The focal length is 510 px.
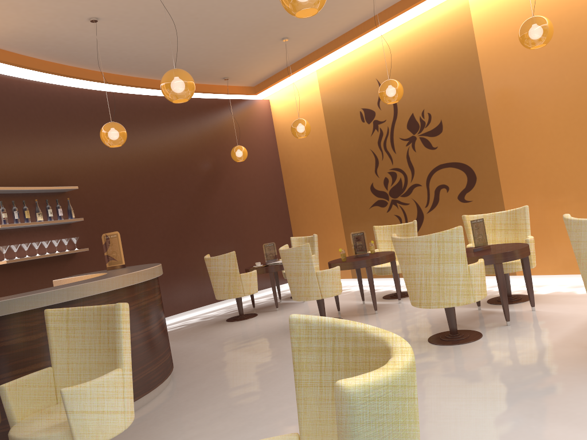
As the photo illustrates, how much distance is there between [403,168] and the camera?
25.7 ft

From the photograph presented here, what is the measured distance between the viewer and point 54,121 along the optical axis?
23.5ft

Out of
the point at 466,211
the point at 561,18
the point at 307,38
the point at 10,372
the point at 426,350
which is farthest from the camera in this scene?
the point at 307,38

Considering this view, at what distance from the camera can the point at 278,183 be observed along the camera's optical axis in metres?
10.2

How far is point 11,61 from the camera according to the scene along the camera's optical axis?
6.39m

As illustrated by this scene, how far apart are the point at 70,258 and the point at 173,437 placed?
4.41 meters

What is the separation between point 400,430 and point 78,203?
720 centimetres

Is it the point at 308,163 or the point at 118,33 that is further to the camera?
the point at 308,163

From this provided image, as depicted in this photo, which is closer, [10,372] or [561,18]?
[10,372]

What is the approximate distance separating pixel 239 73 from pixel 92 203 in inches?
134

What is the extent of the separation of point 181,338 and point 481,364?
419cm

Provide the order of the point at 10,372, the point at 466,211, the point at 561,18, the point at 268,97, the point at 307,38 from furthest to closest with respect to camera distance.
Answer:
1. the point at 268,97
2. the point at 307,38
3. the point at 466,211
4. the point at 561,18
5. the point at 10,372

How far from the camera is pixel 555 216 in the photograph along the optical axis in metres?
6.10

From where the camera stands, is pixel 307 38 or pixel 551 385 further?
pixel 307 38

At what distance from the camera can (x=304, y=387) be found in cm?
146

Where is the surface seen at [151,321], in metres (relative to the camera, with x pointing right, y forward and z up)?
(-1.24, 4.44, -0.88)

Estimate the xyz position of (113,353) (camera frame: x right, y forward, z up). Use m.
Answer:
(-1.07, 3.02, -0.79)

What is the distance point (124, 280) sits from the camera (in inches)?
161

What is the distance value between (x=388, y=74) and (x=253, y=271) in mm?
3644

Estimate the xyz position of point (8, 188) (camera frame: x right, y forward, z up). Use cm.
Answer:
(-341, 608, 37)

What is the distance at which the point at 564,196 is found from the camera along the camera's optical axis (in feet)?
19.6

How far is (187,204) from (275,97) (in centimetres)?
293

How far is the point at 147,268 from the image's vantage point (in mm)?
4476
